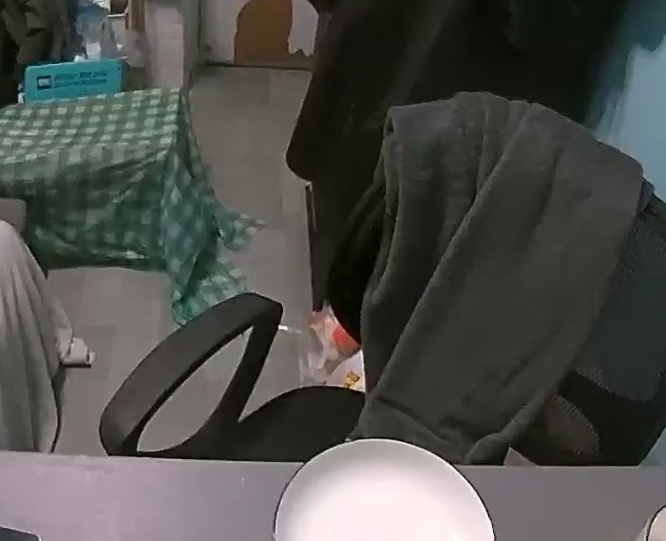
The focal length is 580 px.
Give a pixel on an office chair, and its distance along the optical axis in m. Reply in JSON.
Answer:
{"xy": [661, 319], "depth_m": 0.507}

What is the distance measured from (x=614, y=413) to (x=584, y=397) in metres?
0.043

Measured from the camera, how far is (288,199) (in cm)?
185.3

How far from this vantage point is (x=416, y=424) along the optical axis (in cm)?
67.9

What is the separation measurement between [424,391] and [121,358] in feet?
2.781

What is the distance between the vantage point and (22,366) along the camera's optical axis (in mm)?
965

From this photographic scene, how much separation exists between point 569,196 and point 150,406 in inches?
17.85

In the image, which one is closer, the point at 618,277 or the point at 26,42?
the point at 618,277

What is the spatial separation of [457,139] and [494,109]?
51 mm

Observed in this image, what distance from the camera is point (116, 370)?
123.2 cm

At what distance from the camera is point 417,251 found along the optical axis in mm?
610

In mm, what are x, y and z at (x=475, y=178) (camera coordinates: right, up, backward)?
(142, 97, -565)

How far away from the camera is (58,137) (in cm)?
135.7

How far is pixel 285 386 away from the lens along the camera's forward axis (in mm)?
1253

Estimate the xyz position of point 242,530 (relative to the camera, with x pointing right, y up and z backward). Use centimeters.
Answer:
(-6.4, -18.5, -37.8)

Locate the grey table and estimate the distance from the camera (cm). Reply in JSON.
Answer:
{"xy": [122, 509], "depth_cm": 37.3}

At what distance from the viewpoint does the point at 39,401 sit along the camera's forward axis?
1.043 m

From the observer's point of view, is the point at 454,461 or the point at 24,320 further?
the point at 24,320

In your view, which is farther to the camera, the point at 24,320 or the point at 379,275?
the point at 24,320
